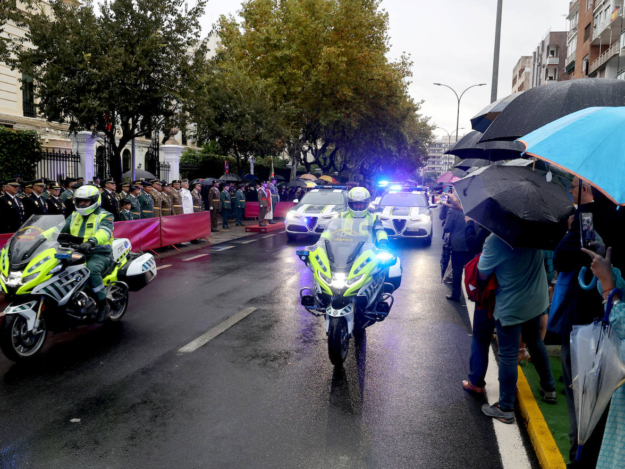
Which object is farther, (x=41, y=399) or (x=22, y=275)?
(x=22, y=275)

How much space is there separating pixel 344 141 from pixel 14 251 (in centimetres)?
3466

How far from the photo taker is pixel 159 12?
15.5 m

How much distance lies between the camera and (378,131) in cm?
3782

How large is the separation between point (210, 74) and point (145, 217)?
5801 mm

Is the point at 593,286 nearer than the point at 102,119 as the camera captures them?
Yes

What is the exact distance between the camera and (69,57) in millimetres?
14725

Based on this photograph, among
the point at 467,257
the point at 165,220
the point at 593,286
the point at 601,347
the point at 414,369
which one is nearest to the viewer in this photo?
the point at 601,347

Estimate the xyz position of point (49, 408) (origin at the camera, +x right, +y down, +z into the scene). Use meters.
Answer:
(-2.13, 1.41, 4.44)

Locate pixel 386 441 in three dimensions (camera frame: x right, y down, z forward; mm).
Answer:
(533, 1498, 3908)

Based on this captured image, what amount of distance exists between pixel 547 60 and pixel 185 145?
50175mm

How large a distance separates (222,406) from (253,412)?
29 cm

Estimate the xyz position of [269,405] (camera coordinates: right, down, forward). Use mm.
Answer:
(-358, 1421, 4497)

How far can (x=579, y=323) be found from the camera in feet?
10.8

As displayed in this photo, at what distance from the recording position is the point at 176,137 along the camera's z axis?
41.8 meters

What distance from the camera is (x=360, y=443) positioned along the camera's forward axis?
12.7 ft

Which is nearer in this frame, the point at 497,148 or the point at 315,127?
the point at 497,148

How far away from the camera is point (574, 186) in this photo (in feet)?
11.2

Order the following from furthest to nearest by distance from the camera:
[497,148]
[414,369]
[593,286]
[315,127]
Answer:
[315,127] > [497,148] > [414,369] > [593,286]

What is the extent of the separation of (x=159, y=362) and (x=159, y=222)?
8722 mm

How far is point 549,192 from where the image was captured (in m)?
4.07

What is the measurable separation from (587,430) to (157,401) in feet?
11.1

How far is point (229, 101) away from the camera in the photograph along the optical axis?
77.8ft
